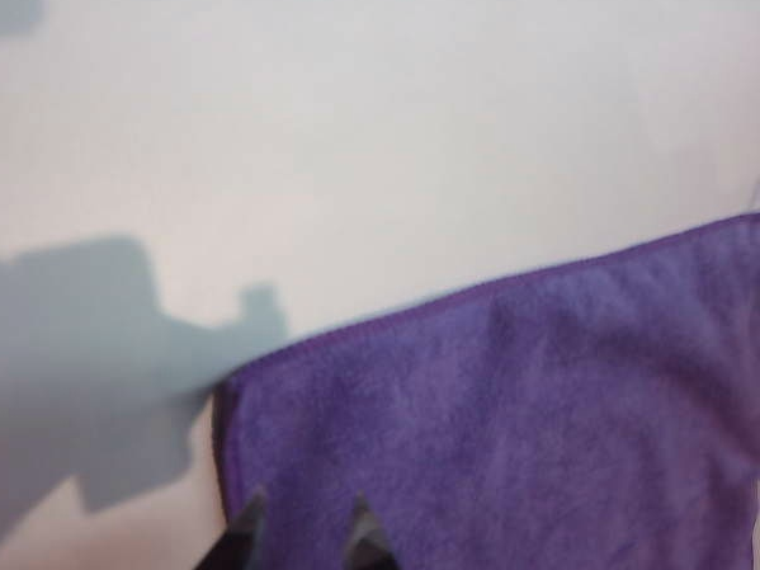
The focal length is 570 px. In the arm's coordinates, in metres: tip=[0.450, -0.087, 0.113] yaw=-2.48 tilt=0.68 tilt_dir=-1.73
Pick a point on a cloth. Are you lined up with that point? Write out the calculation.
Cloth: pixel (519, 413)
Going straight down, the gripper lands at: (199, 411)
Gap right in the picture ≈ 0.113 m
Gap up in the picture ≈ -0.013 m
Picture right, in the arm's axes = (cos(yaw), sin(yaw)) = (cos(-2.48), sin(-2.48)) = (-0.789, -0.614)
Picture up, in the arm's axes = (-sin(yaw), cos(yaw)) = (0.614, -0.789)
Move = gap right × picture right + gap up × picture up = 0.113 × (-0.789, -0.614) + (-0.013) × (0.614, -0.789) = (-0.097, -0.059) m
Goal = tip + move = (0.450, -0.087) + (-0.097, -0.059) = (0.353, -0.146) m
Length of the move = √((-0.097)² + (-0.059)²) = 0.114 m
Lined up (within 0.02 m)? 0.114 ≥ 0.02, so no
